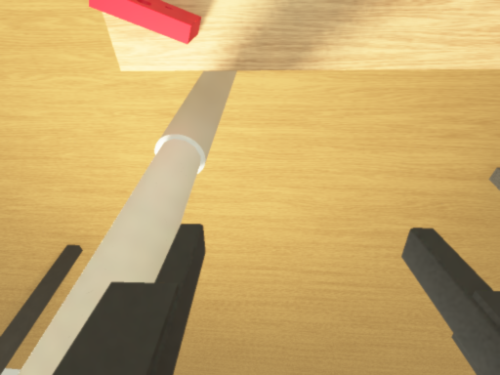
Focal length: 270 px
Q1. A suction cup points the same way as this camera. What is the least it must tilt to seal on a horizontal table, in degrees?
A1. About 40 degrees.

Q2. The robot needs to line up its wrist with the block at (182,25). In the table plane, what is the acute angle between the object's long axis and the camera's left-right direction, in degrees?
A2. About 19 degrees.

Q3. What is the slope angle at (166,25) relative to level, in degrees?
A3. About 0 degrees.

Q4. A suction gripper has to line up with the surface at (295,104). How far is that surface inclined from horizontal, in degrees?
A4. About 0 degrees.

